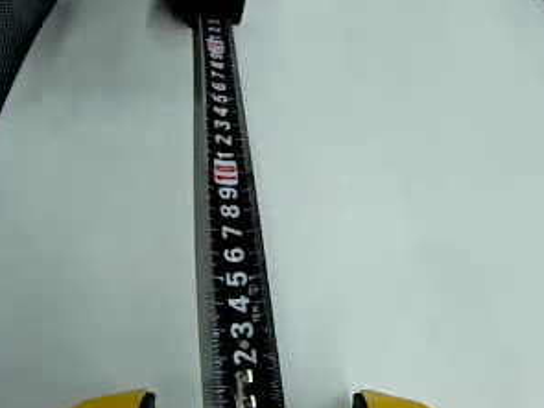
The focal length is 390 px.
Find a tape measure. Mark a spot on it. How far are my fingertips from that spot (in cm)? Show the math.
Where the fingertips would meet: at (263, 380), depth: about 12.5 cm
Tape measure: at (242, 340), depth: about 13.4 cm
Forward = object depth - fingertip depth = 13.4 - 12.5 = 0.9 cm
Right of the fingertips: about -0.7 cm
Down from the fingertips: about -1.2 cm
Straight-line distance = sqrt(forward^2 + right^2 + down^2) = sqrt(0.9^2 + (-0.7)^2 + (-1.2)^2) = 1.7 cm
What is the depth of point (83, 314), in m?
0.148
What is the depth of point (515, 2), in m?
0.311
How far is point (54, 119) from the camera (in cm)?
20.5
